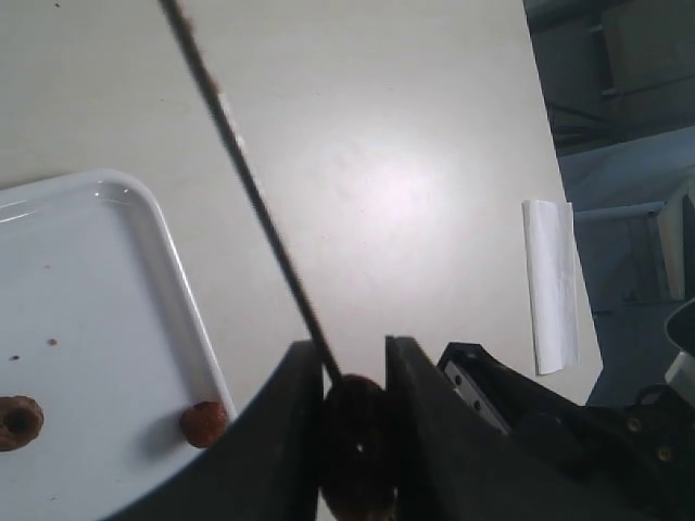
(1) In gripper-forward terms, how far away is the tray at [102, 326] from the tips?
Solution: 14.8 cm
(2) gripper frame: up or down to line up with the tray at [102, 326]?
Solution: down
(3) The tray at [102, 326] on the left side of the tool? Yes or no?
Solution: yes
